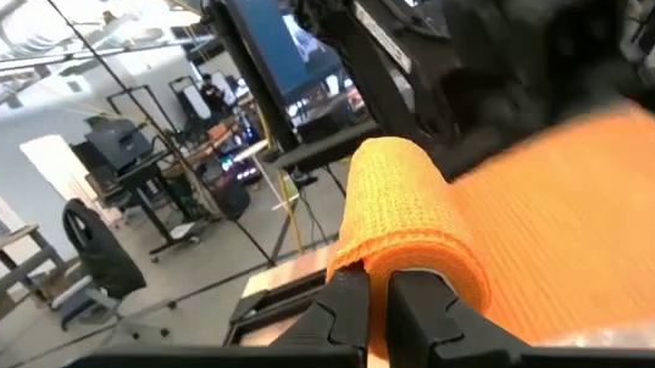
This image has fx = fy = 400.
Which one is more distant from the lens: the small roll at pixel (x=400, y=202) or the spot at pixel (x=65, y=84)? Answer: the spot at pixel (x=65, y=84)
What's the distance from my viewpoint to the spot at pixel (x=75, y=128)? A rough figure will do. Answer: approx. 15 ft
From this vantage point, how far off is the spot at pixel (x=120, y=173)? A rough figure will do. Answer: approx. 13 ft
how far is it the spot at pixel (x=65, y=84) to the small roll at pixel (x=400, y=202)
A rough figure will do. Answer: approx. 19 ft
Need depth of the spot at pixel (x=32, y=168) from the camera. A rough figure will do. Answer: approx. 15 ft
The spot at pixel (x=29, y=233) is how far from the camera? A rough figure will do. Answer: approx. 13 ft
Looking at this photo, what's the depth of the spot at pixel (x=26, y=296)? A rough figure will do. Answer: approx. 12 ft
